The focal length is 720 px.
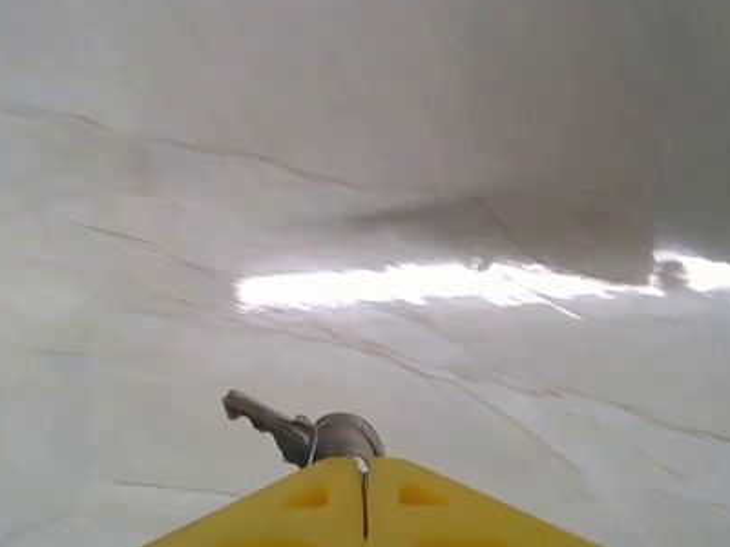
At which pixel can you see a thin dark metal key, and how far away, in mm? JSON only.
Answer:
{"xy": [289, 425], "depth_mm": 149}

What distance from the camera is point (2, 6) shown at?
0.424 feet

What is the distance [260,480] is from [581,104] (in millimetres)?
107

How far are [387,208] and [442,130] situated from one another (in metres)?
0.017

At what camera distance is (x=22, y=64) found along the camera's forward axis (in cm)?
13.4

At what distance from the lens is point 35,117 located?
0.454 ft

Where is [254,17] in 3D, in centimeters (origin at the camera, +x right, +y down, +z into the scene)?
(-1.8, -4.2, 11.5)

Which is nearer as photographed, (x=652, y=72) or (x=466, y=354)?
(x=652, y=72)

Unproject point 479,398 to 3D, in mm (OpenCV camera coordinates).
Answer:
(21, 23, 134)

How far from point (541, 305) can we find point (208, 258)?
0.208 feet

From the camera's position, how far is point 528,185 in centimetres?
11.3

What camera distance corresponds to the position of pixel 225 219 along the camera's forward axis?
0.442 ft

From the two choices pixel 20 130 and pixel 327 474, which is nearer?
pixel 327 474

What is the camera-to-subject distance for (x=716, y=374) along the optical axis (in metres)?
0.117

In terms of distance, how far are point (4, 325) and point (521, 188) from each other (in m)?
0.125

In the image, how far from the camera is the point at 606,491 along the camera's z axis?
0.134 meters

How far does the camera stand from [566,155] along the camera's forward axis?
10.9 centimetres

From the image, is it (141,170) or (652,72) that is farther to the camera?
(141,170)
